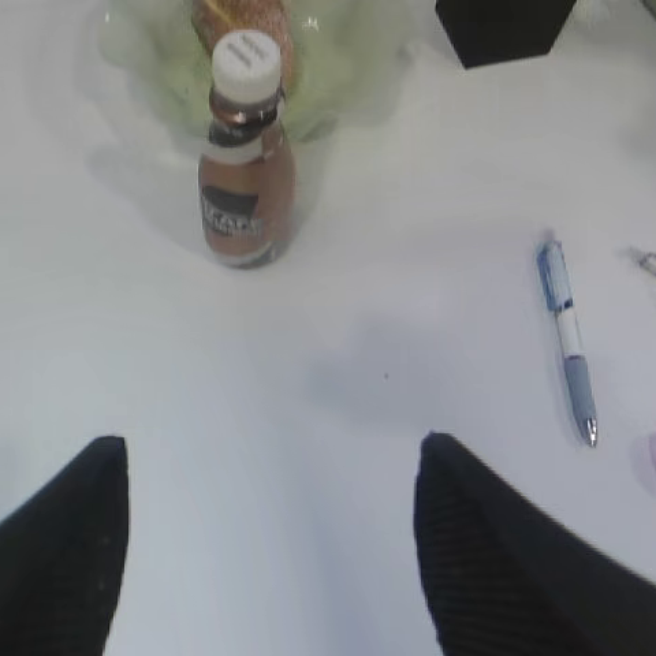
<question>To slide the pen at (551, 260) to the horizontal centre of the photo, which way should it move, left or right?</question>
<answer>left</answer>
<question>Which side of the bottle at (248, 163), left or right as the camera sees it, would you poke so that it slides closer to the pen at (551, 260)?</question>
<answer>left</answer>
